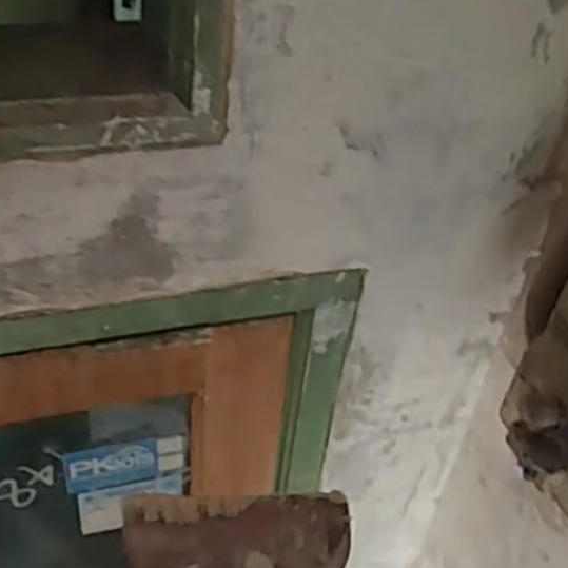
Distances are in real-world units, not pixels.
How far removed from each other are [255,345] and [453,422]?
0.793 feet

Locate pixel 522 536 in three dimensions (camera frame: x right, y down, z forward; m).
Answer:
(0.203, 0.216, 0.673)

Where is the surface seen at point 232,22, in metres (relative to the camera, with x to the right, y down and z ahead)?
(-0.026, -0.132, 0.411)

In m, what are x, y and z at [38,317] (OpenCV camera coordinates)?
(-0.156, 0.021, 0.500)

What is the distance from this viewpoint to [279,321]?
581mm

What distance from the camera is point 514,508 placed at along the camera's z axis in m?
0.679

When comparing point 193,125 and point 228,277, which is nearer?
point 193,125

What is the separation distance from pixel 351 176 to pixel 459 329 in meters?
0.205

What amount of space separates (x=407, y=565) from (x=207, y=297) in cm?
51.7

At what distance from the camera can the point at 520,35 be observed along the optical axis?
0.469 meters

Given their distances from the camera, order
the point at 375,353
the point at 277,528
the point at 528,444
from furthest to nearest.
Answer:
1. the point at 375,353
2. the point at 528,444
3. the point at 277,528

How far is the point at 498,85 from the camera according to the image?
19.15 inches

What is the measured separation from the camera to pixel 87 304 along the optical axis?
1.650 feet

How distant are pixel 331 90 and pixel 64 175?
0.510 feet

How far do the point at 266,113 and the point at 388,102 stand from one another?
73 millimetres

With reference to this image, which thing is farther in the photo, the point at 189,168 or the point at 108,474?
the point at 108,474

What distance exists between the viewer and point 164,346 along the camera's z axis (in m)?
0.554

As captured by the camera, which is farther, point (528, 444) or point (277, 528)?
point (528, 444)

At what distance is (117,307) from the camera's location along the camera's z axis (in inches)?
20.28

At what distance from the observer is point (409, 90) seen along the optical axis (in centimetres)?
46.8

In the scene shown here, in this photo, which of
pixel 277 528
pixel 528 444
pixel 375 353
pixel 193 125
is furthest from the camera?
pixel 375 353

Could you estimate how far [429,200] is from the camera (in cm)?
53.4

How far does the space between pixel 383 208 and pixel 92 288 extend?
0.639ft
